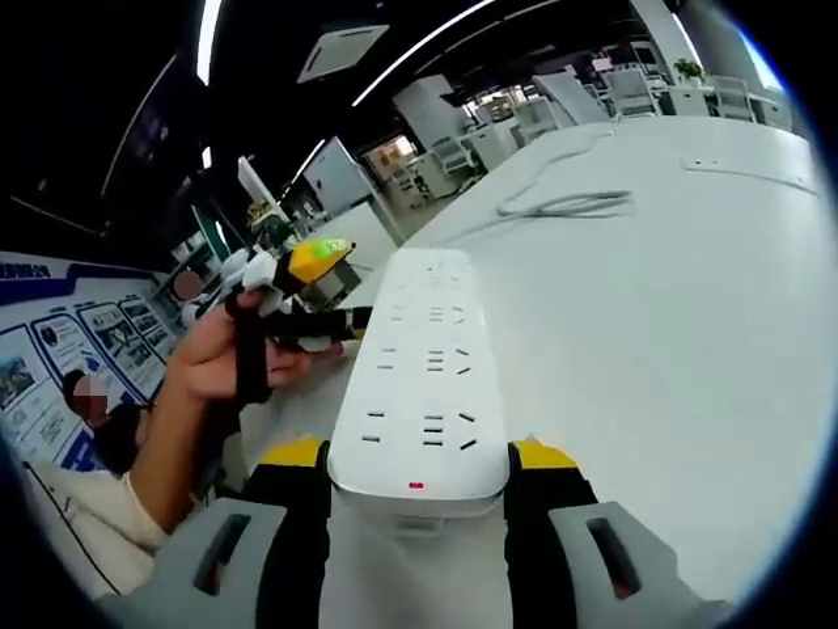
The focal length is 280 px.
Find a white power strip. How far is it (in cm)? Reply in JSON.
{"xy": [426, 367], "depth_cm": 13.3}
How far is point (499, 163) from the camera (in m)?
2.982
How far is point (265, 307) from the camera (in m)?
0.197
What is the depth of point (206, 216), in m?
0.552
